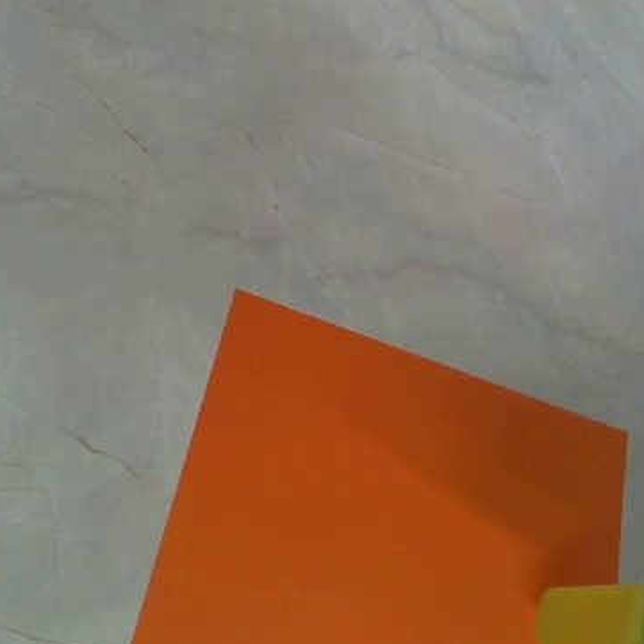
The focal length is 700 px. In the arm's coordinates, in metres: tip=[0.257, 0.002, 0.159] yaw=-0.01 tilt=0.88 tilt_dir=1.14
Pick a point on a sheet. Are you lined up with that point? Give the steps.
Sheet: pixel (375, 509)
Going straight down, the gripper lands at: (108, 490)
Error right in the image: about 0.094 m
Error up in the image: about -0.008 m
Image right, in the arm's axes = (cos(yaw), sin(yaw)) = (cos(-0.01), sin(-0.01)) = (1.000, -0.010)
Image up, in the arm's axes = (-sin(yaw), cos(yaw)) = (0.010, 1.000)
Move = error right * image right + error up * image up = 0.094 * (1.000, -0.010) + (-0.008) * (0.010, 1.000) = (0.094, -0.009) m
Target = tip + move = (0.257, 0.002) + (0.094, -0.009) = (0.351, -0.007) m
Distance to move = sqrt(0.094^2 + (-0.009)^2) = 0.094 m
Lined up (within 0.02 m)? 0.094 >= 0.02, so no
